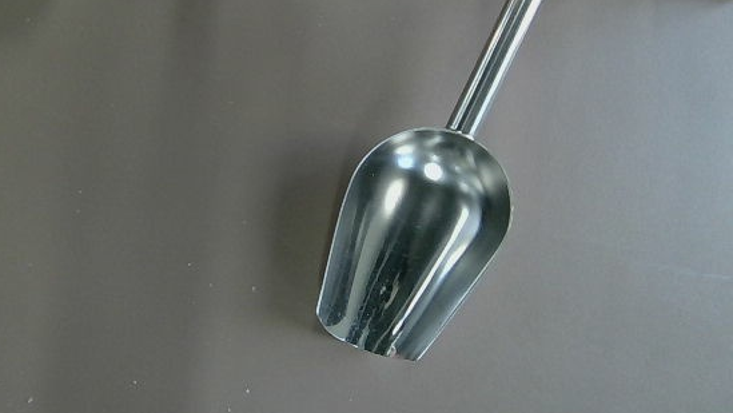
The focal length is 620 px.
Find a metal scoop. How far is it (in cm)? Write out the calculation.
Location: (426, 206)
Endpoints: (389, 139), (509, 199)
Span in the image = sqrt((509 - 389)^2 + (199 - 139)^2) = 134 px
True span: about 7.8 cm
Distance = focal length * true span / span in the image = 620 * 7.8 / 134 = 36.1 cm
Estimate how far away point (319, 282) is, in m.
0.390
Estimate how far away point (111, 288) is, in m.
0.385
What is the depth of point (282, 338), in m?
0.388
